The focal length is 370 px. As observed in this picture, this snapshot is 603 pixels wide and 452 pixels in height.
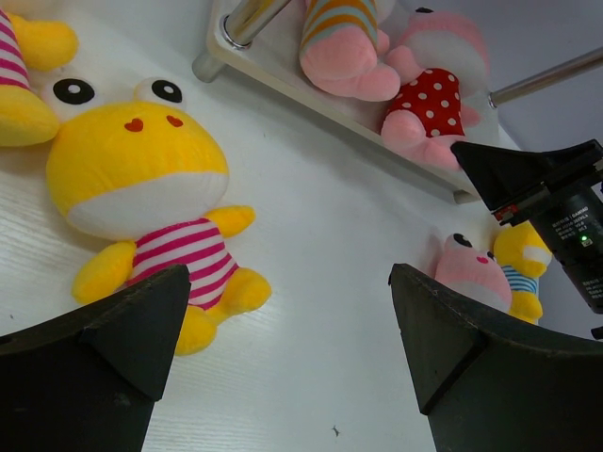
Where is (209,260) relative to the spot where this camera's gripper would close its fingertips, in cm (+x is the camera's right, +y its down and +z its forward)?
(-6.0, 0.4, 10.9)

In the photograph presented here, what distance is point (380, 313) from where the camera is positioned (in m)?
0.460

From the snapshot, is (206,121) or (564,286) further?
(564,286)

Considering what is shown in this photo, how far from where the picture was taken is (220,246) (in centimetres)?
27.0

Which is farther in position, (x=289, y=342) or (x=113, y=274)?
(x=289, y=342)

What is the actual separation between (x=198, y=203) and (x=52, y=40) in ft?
0.446

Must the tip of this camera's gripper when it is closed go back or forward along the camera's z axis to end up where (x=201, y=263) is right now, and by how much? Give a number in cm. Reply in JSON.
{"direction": "forward", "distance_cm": 10.4}

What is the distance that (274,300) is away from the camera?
365 millimetres

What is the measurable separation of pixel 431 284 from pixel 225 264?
0.184 meters

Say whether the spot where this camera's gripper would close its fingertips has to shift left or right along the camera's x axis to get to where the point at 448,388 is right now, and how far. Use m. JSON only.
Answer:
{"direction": "right", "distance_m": 0.043}

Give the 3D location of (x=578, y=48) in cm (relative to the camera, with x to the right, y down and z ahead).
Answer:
(45.3, -30.1, 60.2)

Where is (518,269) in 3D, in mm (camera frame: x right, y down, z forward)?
(351, 63, 598)

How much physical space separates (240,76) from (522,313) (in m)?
0.530

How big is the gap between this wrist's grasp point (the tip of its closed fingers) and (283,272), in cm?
22.8

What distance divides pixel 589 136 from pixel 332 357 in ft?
2.481

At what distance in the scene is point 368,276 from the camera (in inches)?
17.93

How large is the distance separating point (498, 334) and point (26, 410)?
0.090m

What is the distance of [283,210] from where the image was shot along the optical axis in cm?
38.6

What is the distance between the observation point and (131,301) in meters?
0.102

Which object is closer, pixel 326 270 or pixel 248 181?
pixel 248 181

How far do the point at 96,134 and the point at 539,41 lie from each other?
69.2 centimetres

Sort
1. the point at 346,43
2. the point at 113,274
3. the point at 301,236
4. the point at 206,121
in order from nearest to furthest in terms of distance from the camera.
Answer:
the point at 113,274
the point at 346,43
the point at 206,121
the point at 301,236

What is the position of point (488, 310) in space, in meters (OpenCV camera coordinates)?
(0.048, 0.020, 0.094)

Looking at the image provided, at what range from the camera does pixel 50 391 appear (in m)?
0.069

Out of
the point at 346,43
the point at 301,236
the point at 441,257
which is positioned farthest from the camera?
the point at 441,257

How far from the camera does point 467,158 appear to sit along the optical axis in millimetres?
365

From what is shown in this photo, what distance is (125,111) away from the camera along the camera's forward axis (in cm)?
23.2
